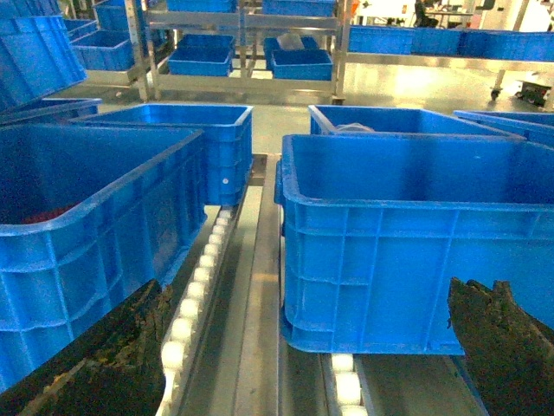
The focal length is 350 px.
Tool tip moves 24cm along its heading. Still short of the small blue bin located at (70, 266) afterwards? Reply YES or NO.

NO.

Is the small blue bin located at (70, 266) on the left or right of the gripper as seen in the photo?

Left.

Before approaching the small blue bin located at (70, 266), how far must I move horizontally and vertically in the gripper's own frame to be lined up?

15.7cm left; 8.2cm down.

